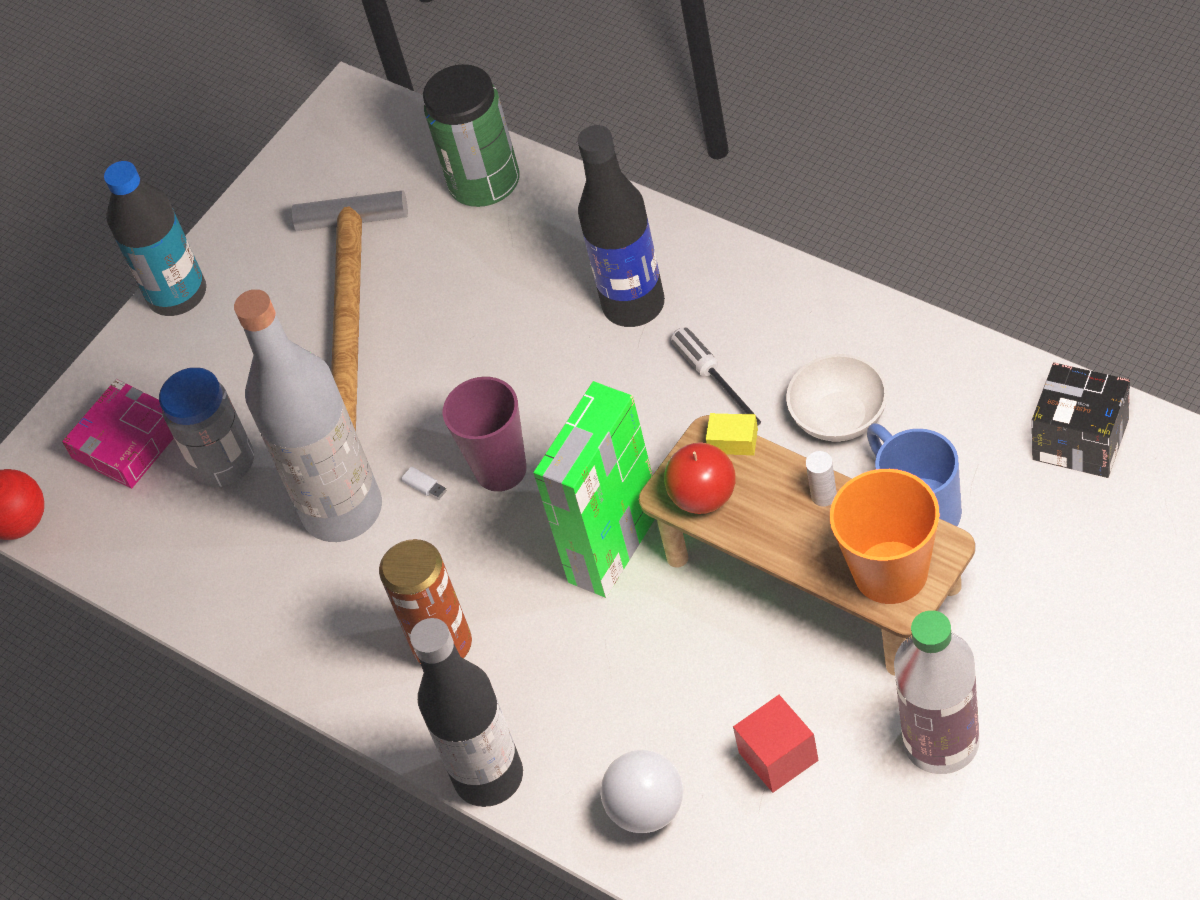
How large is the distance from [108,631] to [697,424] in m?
1.121

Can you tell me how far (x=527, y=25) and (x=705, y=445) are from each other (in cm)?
153.5

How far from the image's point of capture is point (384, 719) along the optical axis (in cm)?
211.3

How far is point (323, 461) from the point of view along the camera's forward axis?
6.973 ft

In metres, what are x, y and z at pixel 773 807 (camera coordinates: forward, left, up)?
(2.009, -0.141, -0.290)

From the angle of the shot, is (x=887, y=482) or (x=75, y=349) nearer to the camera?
(x=887, y=482)

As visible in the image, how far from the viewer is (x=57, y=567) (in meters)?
2.257

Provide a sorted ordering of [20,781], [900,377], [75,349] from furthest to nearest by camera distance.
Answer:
[75,349] > [20,781] > [900,377]

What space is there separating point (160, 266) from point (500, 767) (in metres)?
0.641

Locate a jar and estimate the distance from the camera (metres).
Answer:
[470, 135], 2.333 metres

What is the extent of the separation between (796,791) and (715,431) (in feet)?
1.024

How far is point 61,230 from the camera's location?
3.381m

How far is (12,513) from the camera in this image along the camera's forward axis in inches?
88.13

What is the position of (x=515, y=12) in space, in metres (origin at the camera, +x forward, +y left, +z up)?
(3.482, 0.119, 0.615)

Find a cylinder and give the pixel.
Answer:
(821, 478)

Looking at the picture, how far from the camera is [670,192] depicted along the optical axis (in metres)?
3.250

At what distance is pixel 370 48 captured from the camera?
3.486 metres

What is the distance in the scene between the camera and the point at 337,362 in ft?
7.577
